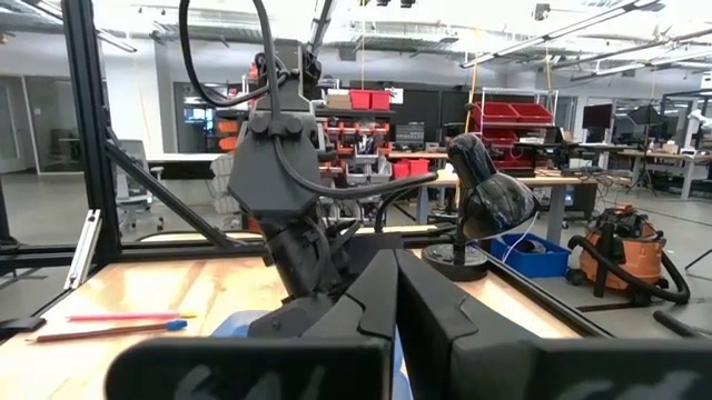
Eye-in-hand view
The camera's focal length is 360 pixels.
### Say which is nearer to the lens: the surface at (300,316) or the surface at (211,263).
the surface at (300,316)

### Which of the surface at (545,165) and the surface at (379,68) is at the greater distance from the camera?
the surface at (379,68)

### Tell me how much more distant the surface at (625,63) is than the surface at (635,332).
~9.9 ft

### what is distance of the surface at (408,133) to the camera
~12.6 ft

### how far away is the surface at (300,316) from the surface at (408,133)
~12.2 ft

